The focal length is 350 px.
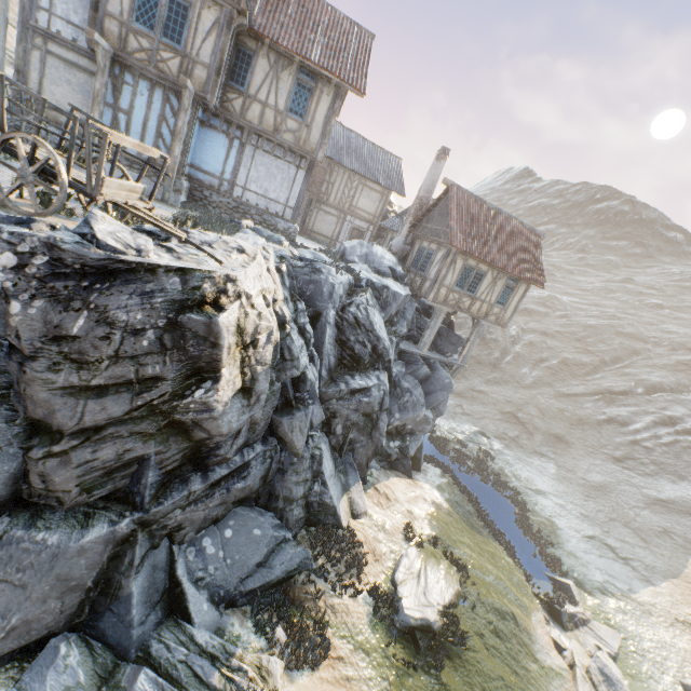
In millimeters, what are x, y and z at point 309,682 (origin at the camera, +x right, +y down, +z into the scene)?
(-795, 7412, 7590)

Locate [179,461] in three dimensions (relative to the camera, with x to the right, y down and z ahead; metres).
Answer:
(-3.36, 2.36, 7.01)

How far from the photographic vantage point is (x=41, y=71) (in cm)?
1292

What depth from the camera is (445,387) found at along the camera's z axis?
68.8ft

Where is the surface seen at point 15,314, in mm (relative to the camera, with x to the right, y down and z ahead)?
(-4158, -388, 4355)

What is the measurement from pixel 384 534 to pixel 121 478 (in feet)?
32.1

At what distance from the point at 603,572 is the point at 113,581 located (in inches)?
892

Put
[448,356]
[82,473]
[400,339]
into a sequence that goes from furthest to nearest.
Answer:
[448,356] → [400,339] → [82,473]

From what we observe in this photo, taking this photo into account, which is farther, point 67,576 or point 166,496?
point 166,496

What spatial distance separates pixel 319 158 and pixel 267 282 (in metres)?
10.4

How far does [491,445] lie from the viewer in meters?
27.7

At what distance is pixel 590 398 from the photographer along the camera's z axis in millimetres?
34719

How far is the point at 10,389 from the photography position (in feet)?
15.4

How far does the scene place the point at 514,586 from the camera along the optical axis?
46.7 ft

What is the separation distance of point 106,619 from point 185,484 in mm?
2587

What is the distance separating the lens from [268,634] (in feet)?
26.2

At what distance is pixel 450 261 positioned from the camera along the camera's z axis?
1814 cm

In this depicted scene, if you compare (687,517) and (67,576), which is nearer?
(67,576)

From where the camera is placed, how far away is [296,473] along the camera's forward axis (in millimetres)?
9844

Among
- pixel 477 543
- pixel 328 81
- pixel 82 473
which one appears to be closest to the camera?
pixel 82 473

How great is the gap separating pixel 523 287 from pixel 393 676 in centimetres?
1910

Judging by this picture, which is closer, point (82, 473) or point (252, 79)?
point (82, 473)

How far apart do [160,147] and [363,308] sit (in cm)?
985
